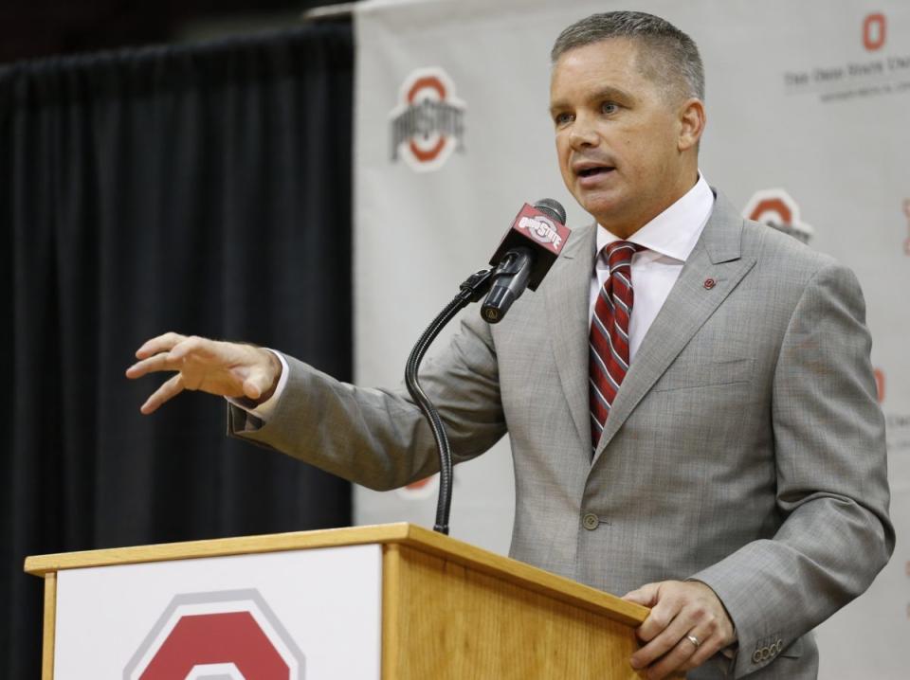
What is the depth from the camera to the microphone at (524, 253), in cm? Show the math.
Edges: (557, 201), (485, 322)
Real size across the line of sight ≈ 16.8 cm
Size in pixels = √((557 - 485)² + (322 - 201)²) = 141 px
Focal length ≈ 6010 px
Distance from the camera = focal length × real size / size in pixels = 6010 × 16.8 / 141 = 716.1 cm
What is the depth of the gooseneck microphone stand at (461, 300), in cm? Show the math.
Edges: (481, 270), (436, 532)
Real size across the line of sight ≈ 31.9 cm
Size in pixels = √((481 - 436)² + (532 - 270)²) = 266 px
Distance from the camera = focal length × real size / size in pixels = 6010 × 31.9 / 266 = 720.7 cm
